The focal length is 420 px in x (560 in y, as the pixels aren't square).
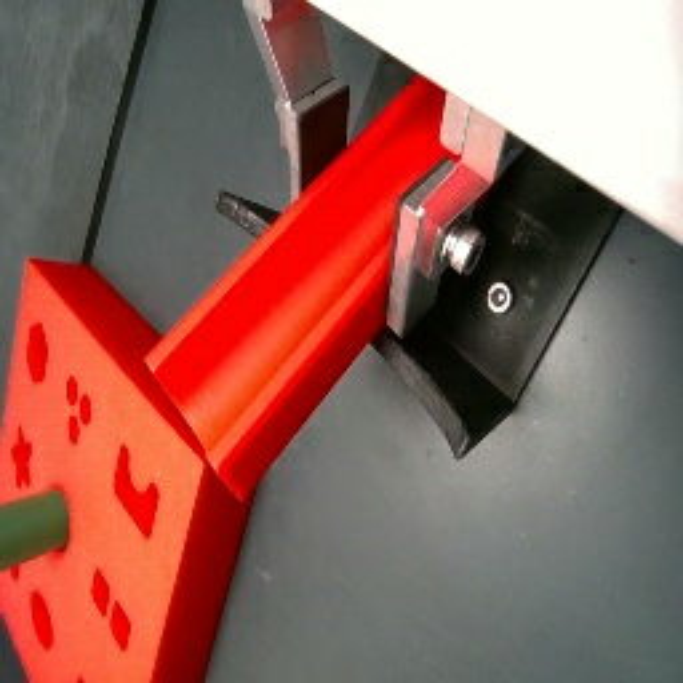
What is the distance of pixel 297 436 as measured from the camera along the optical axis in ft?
0.80

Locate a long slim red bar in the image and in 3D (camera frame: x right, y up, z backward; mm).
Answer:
(278,310), at (-16, 7, -122)

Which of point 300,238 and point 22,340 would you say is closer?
point 300,238

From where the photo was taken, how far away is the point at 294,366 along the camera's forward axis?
11.6 cm

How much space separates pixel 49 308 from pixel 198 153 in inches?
5.54

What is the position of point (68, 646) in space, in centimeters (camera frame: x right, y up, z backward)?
(-18.8, -16.1, -29.3)

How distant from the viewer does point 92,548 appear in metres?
0.27

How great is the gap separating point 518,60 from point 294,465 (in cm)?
20.6

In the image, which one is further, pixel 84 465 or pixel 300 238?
pixel 84 465

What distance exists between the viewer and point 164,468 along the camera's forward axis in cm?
23.1

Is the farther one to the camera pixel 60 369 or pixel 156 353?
pixel 60 369

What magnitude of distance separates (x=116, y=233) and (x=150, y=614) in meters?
0.23

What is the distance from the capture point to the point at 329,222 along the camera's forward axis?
0.13 m

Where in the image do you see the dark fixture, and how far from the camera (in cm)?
(500, 334), 17.4 cm

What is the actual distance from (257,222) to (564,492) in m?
0.15

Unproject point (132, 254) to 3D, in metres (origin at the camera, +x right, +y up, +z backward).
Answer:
(-0.160, 0.054, -0.331)

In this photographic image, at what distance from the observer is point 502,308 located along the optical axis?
0.552 feet

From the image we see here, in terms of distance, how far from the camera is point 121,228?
338 millimetres

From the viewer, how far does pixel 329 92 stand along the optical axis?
5.66 inches
